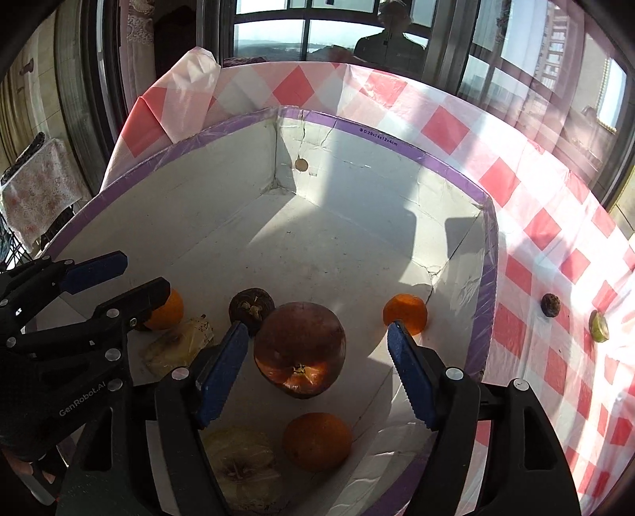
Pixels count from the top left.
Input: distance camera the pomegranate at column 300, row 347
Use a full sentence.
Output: The camera sees the pomegranate at column 300, row 347 at a depth of 13.6 centimetres.
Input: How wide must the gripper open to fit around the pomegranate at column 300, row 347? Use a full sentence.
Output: To grasp the pomegranate at column 300, row 347, the gripper must open about 5.8 centimetres.
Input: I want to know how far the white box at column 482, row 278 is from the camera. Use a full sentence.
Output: The camera's distance to the white box at column 482, row 278 comes out to 12.6 centimetres.
